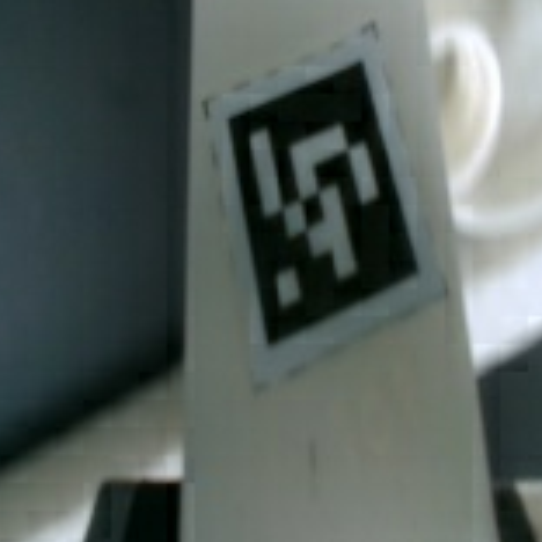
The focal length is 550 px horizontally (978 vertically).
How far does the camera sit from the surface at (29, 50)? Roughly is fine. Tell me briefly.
Close to 7 inches.

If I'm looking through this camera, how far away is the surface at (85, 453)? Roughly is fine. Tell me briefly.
Close to 8 inches.

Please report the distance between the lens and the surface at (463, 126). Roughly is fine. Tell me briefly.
Around 6 inches.

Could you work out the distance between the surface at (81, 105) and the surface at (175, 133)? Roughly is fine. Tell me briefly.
Estimated: 1 inch.

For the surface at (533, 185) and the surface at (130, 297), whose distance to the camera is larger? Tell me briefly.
the surface at (130, 297)

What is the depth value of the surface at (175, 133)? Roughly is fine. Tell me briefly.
Estimated at 7 inches.

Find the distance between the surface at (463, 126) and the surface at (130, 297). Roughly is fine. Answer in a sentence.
That's roughly 5 inches.

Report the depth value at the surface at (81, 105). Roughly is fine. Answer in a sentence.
Its depth is about 7 inches.

